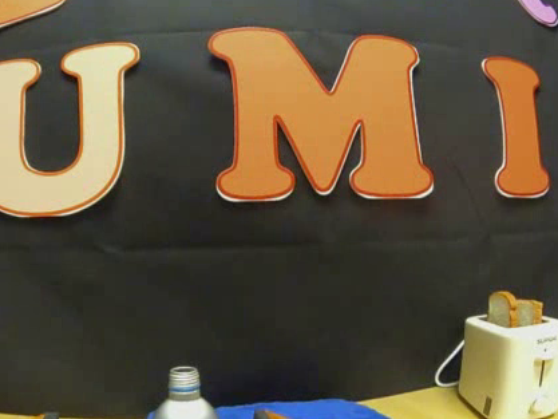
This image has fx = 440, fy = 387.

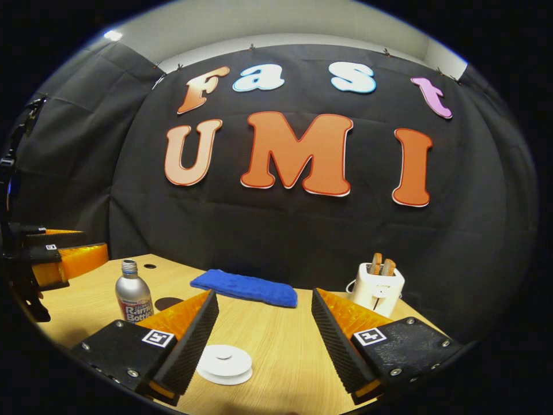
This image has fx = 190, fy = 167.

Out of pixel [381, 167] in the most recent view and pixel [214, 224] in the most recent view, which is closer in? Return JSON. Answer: {"result": "pixel [381, 167] in the most recent view"}
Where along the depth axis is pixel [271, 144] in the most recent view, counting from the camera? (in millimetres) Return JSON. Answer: {"result_mm": 592}
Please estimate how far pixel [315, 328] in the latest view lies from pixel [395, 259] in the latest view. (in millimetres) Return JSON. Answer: {"result_mm": 376}
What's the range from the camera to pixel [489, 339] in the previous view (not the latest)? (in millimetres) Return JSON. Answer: {"result_mm": 579}
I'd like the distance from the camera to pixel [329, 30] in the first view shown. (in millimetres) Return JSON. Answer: {"result_mm": 721}
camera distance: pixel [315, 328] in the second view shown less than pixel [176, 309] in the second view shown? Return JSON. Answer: {"result": false}
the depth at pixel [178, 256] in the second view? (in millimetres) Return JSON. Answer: {"result_mm": 703}
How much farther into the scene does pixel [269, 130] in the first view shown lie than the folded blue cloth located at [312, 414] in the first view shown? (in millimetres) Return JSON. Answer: {"result_mm": 100}
